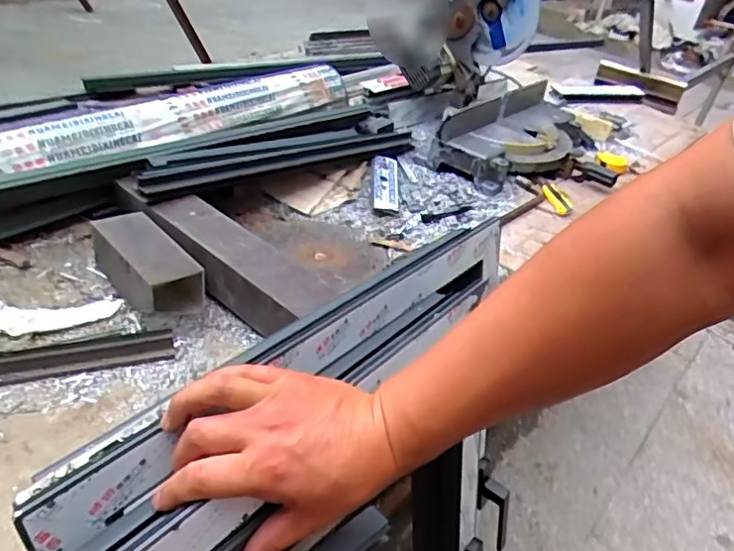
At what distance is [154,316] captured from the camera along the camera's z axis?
0.797m

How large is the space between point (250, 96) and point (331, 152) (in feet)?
0.892

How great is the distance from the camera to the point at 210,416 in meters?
0.393

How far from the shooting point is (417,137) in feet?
4.666

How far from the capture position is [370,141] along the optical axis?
130.6 centimetres

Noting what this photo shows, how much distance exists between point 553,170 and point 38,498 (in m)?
1.245

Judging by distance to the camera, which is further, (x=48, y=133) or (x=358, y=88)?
(x=358, y=88)

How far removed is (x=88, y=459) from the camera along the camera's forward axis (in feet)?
1.313

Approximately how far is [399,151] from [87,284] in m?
0.760

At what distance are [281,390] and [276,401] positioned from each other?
1.0 centimetres

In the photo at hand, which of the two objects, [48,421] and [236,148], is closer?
[48,421]

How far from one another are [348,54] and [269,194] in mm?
1065

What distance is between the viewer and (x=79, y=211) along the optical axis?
1009 mm

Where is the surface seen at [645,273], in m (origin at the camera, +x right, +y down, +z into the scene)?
(0.160, -0.001, 0.316)

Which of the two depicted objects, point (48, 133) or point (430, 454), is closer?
point (430, 454)

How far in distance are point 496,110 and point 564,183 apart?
257mm

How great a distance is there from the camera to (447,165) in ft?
4.345

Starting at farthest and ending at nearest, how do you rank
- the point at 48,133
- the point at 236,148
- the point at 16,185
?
the point at 236,148, the point at 48,133, the point at 16,185

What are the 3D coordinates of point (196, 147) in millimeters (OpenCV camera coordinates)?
(-330, -250, 1113)

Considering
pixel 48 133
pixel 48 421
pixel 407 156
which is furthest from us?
pixel 407 156

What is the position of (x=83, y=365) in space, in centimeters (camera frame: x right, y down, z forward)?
(-36.4, 11.5, 74.3)

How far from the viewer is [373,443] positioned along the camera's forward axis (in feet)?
1.312

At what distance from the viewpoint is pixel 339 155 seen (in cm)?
121.7
